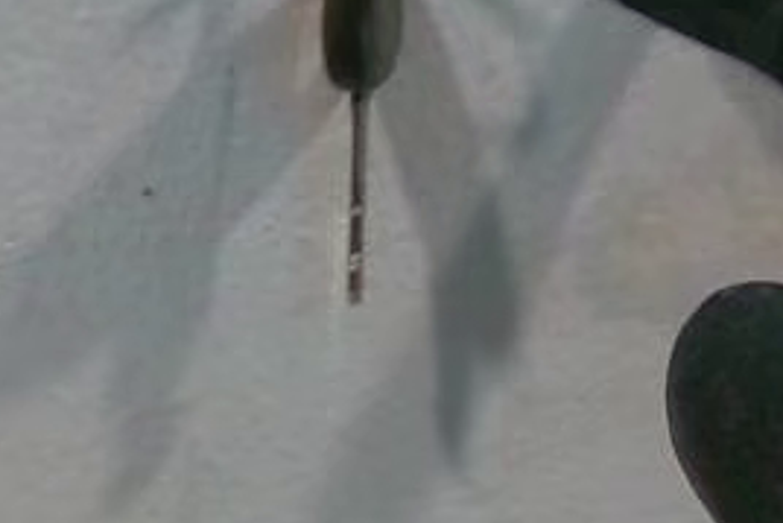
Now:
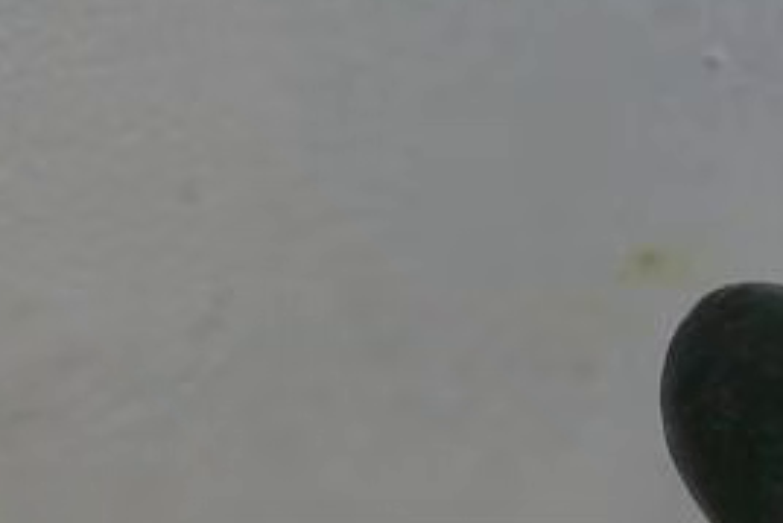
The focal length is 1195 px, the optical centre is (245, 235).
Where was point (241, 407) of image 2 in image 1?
out of view
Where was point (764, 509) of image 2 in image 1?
on the gripper
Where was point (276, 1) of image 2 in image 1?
out of view
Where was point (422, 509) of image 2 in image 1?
out of view
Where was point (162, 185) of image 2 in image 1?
out of view
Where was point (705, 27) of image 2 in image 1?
out of view
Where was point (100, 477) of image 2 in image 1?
out of view
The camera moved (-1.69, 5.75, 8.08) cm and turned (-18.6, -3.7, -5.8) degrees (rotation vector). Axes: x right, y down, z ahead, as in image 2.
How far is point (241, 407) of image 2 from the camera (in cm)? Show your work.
Match in image 1: out of view, so can't triangulate
Depth ≈ 33.7 cm
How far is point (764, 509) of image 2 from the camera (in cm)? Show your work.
Match in image 1: it moves with the camera, so can't triangulate
Depth ≈ 8.8 cm
